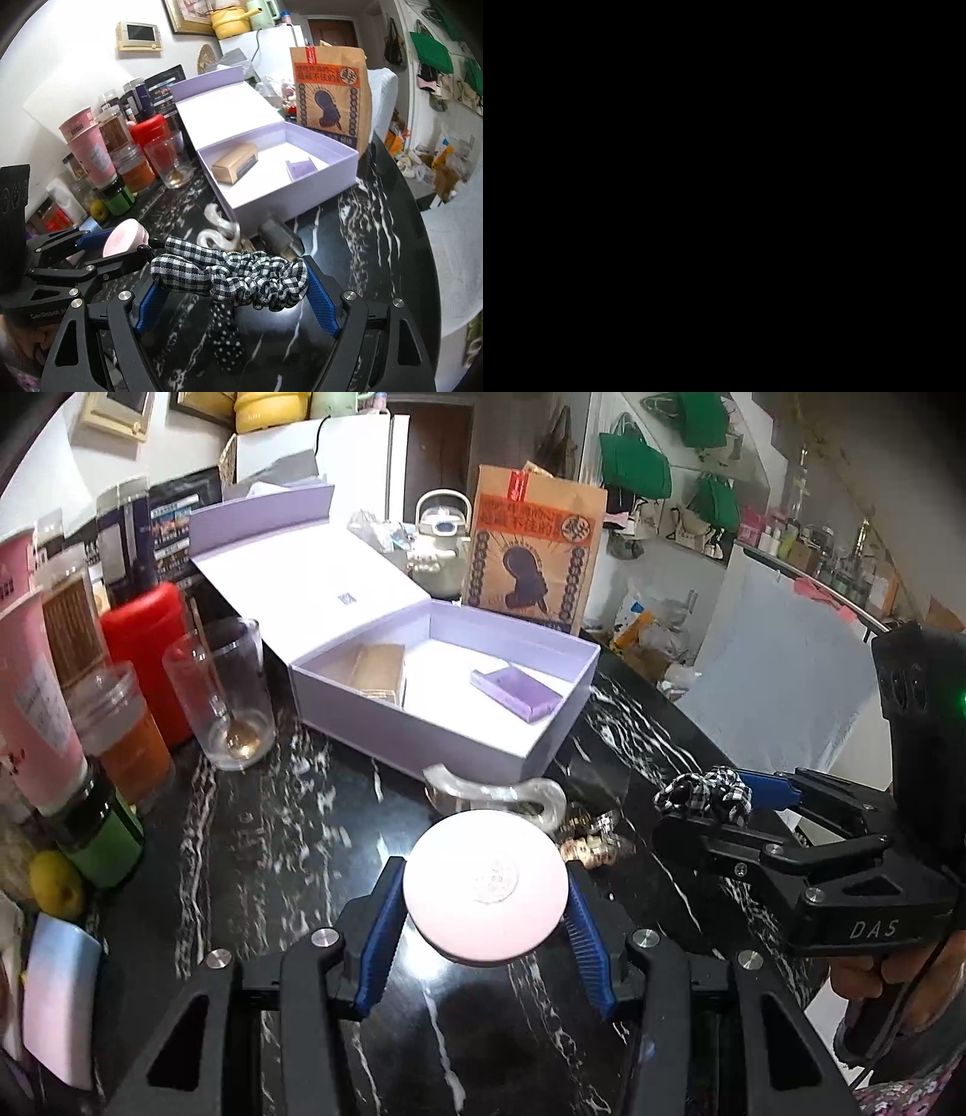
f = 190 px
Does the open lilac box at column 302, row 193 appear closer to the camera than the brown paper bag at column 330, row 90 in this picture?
yes
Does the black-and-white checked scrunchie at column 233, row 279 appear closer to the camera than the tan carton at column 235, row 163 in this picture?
yes
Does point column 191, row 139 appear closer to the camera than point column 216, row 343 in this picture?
no
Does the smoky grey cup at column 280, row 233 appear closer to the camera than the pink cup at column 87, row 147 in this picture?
yes
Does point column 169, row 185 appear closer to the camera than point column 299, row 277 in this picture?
no
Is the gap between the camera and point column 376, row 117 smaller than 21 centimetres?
no
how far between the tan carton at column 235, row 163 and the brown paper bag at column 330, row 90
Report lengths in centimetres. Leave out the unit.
23.9
